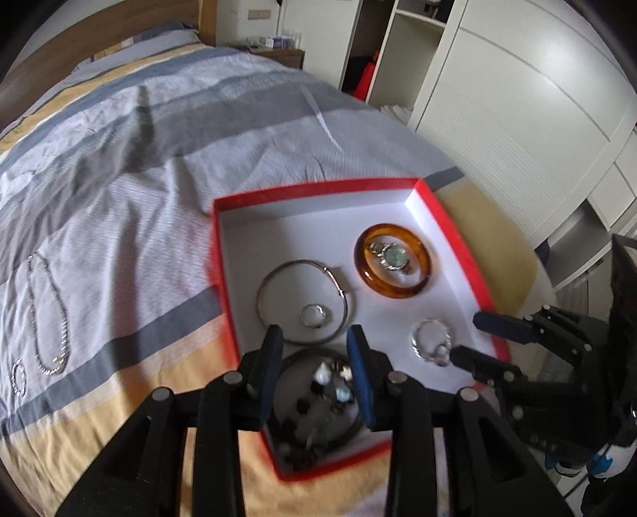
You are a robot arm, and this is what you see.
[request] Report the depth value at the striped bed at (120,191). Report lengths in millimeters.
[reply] 198 millimeters.
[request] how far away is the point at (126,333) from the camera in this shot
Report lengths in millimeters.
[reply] 143 millimeters or so.
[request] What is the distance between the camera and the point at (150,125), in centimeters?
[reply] Close to 27.9 centimeters.
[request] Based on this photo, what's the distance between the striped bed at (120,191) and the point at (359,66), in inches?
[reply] About 56.4 inches.
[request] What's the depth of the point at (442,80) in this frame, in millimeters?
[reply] It's about 669 millimeters away.
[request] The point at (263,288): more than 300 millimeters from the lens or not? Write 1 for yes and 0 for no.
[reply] 0
